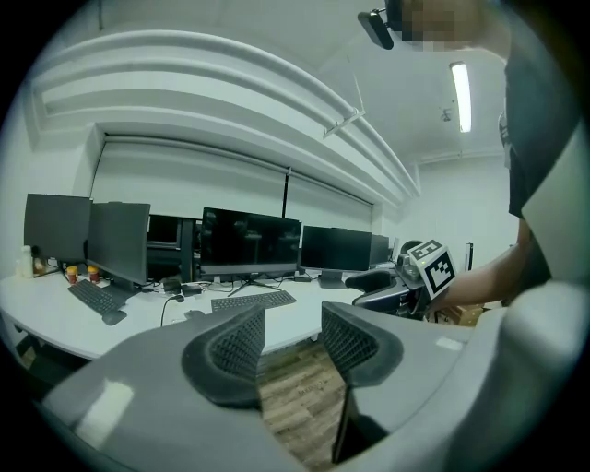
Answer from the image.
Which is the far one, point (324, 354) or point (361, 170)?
Point (361, 170).

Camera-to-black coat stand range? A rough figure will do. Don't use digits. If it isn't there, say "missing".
missing

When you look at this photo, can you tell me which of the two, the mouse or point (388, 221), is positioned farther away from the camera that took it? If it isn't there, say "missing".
Point (388, 221).

